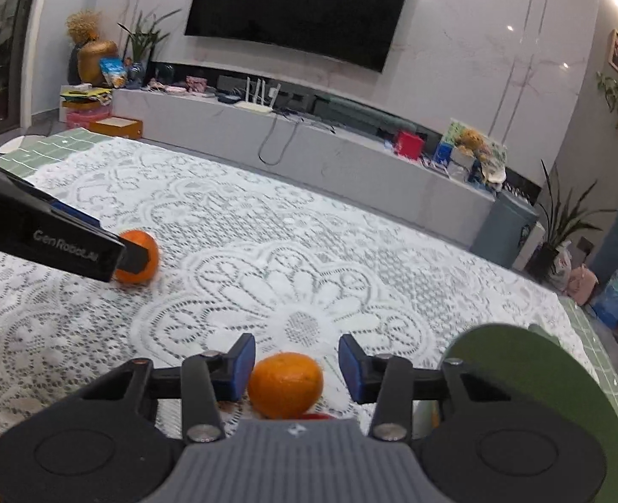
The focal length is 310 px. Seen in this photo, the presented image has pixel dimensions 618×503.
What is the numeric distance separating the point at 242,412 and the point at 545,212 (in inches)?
81.92

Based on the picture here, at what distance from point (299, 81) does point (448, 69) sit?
0.85 m

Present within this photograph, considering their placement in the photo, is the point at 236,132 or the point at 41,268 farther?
the point at 236,132

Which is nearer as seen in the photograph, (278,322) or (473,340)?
(473,340)

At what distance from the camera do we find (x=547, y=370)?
0.592ft

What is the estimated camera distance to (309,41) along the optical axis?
4.764 ft

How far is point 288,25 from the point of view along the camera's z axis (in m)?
1.43

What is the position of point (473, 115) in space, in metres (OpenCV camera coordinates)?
(0.939, -0.779, 1.528)

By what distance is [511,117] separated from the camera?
4.799 ft

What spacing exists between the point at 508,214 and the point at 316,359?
1.45 metres

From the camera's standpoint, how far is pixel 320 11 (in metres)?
1.35

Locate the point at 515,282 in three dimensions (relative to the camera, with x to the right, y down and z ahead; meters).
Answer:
(0.345, 0.047, 0.448)

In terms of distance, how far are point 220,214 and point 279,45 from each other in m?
1.58

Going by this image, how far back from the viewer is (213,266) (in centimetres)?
28.2

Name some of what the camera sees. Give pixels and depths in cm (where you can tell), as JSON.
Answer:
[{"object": "small red fruit", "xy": [317, 416]}, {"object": "dark green plate", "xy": [557, 387], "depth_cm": 17.4}]

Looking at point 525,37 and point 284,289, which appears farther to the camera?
point 525,37

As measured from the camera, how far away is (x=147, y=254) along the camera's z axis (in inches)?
7.40

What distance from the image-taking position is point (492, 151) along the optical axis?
5.083 ft
